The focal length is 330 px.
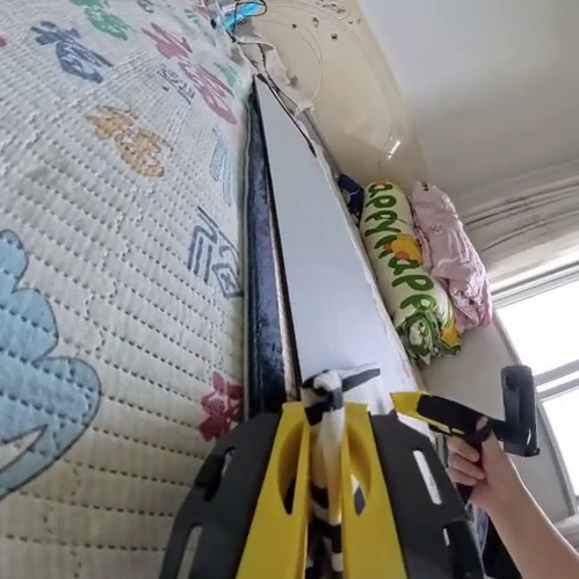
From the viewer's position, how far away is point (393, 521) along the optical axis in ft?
0.197

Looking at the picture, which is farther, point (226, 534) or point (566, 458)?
point (566, 458)

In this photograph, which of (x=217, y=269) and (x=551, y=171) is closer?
(x=217, y=269)

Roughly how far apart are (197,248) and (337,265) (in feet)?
1.400

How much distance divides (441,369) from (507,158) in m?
2.040

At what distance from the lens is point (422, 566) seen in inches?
1.84

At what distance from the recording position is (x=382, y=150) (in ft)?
7.939

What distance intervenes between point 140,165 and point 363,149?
2466mm

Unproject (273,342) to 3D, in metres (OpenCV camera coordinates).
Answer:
(-0.014, 0.043, 0.267)

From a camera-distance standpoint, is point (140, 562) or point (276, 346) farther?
point (276, 346)

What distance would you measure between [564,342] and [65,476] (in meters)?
2.723

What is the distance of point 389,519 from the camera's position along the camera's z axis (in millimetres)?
61

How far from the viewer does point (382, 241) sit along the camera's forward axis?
188.8 centimetres

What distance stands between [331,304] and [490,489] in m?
0.322

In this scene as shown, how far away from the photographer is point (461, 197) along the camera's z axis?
2.665 metres

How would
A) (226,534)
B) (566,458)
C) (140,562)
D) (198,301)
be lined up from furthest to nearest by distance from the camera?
(566,458), (198,301), (140,562), (226,534)

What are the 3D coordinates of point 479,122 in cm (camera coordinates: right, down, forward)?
(142.0, -145.7, 226.2)

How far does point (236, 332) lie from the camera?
246mm

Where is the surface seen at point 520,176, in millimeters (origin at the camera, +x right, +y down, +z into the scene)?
(1992, -1182, 2505)

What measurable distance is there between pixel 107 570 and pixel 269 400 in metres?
0.156

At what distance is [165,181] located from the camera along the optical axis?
0.251m

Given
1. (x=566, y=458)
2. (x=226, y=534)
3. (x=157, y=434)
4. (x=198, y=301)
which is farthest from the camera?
(x=566, y=458)

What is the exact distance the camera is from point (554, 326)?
196.2 cm
